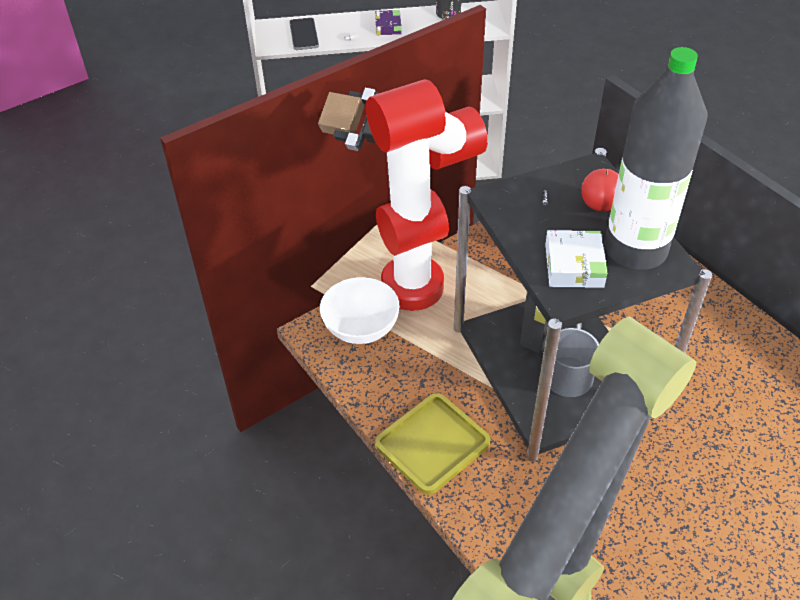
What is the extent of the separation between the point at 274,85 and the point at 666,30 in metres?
1.497

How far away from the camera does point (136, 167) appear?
3.024 m

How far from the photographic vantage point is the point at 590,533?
43.47 inches

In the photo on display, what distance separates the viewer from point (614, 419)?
0.906 m

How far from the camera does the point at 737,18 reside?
3553mm

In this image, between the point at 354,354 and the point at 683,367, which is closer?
the point at 683,367

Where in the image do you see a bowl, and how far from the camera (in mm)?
(359, 310), 1637 mm

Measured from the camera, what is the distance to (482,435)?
145.6 cm

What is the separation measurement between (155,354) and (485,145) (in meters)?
1.270

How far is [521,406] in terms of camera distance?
4.859 feet

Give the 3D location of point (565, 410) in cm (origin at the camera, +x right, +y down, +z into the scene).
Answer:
(26.4, 17.7, 147.5)

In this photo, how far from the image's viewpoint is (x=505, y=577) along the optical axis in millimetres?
869

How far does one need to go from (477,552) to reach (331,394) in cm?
36.2

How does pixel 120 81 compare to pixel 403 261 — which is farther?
pixel 120 81

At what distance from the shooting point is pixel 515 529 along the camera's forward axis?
53.43 inches

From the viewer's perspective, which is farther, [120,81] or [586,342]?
[120,81]

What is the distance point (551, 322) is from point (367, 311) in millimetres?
505

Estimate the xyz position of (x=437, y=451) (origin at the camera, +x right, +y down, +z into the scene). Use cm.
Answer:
(5.9, 23.7, 144.4)
